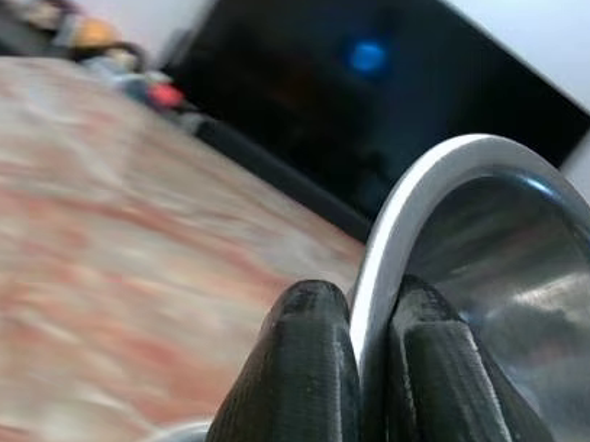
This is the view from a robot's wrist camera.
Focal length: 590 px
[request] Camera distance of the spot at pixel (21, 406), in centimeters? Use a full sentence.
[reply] The camera is separated from the spot at pixel (21, 406) by 27.8 centimeters.
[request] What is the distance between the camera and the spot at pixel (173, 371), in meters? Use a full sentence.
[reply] Relative to the camera, the spot at pixel (173, 371) sits at a depth of 0.370 meters.
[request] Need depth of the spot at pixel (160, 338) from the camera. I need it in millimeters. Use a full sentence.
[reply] The camera sees the spot at pixel (160, 338) at a depth of 396 millimeters.
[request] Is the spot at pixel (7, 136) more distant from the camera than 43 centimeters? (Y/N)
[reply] Y
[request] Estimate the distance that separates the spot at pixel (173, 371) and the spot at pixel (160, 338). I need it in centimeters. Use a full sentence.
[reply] The spot at pixel (173, 371) and the spot at pixel (160, 338) sit about 3.4 centimeters from each other.
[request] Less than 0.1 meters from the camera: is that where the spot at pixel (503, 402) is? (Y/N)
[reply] Y
